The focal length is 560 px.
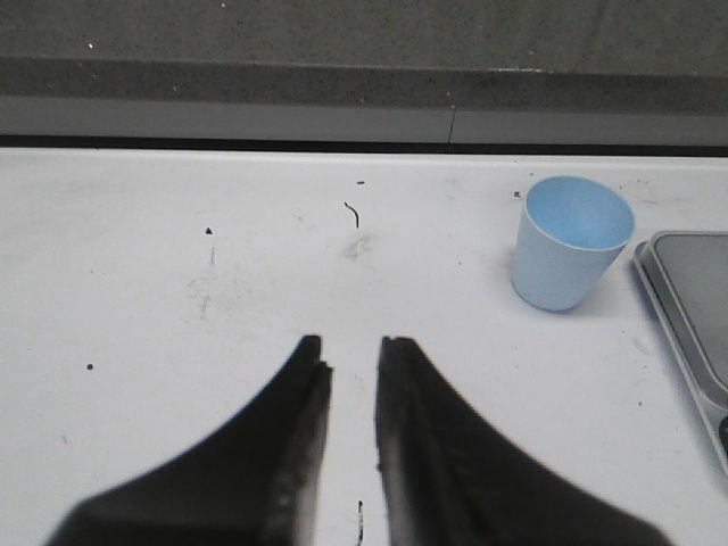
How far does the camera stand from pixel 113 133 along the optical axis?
1.779ft

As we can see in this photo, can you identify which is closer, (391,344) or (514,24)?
(391,344)

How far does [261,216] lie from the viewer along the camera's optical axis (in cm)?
48.9

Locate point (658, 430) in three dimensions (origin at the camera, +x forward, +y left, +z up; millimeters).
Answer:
(367, -191, -119)

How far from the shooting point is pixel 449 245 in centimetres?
47.6

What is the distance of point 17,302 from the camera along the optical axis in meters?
0.416

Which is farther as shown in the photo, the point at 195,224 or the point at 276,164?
the point at 276,164

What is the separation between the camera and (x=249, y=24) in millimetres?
528

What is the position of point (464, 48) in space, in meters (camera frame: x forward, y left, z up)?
(0.514, -0.092, 0.183)

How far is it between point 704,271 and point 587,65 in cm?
20.7

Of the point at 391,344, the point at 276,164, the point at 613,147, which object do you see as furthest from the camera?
the point at 613,147

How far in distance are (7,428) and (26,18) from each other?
1.237 feet

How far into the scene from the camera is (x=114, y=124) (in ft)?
1.750

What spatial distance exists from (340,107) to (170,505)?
487 millimetres

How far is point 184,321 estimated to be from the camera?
0.410m

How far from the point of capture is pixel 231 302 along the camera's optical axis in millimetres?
424

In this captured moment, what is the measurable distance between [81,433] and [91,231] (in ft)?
0.599

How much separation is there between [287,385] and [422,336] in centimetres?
32.1

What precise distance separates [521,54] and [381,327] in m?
0.286

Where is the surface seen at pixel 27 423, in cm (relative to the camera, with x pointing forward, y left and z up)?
(35.2, 21.1, -11.0)

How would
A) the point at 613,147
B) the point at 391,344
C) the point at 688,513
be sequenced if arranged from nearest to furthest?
the point at 391,344 → the point at 688,513 → the point at 613,147

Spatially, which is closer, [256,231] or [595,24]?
[256,231]

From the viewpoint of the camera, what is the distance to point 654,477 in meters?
0.346
